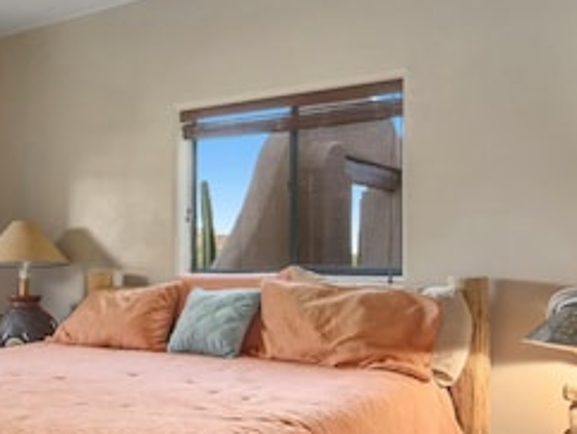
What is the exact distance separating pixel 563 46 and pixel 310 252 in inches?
50.2

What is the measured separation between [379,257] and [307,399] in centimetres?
132

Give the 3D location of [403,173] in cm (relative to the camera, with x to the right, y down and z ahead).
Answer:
(44, -17, 327)

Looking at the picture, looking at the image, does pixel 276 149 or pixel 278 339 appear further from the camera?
pixel 276 149

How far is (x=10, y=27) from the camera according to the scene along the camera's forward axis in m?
4.28

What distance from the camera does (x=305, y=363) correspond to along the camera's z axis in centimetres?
279

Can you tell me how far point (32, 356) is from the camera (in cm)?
284

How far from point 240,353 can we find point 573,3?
5.74 ft

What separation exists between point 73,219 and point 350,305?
6.37ft

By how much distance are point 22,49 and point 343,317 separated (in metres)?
2.74

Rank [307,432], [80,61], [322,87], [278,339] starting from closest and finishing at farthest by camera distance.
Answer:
[307,432] < [278,339] < [322,87] < [80,61]

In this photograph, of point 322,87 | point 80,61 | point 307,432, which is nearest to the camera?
point 307,432

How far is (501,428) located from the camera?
3026 mm

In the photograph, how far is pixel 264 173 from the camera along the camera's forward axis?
3661 mm

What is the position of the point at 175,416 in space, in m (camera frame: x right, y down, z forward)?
(-0.28, 0.49, 1.81)

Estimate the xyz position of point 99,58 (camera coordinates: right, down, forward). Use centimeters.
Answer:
(-106, -88, 404)

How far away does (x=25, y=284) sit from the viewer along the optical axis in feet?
12.5

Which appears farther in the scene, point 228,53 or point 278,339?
point 228,53

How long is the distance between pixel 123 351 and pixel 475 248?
1.46 m

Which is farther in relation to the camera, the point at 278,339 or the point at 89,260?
the point at 89,260

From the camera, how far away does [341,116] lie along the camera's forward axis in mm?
3463

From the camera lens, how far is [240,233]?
12.2 ft

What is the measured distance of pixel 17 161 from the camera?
432 cm
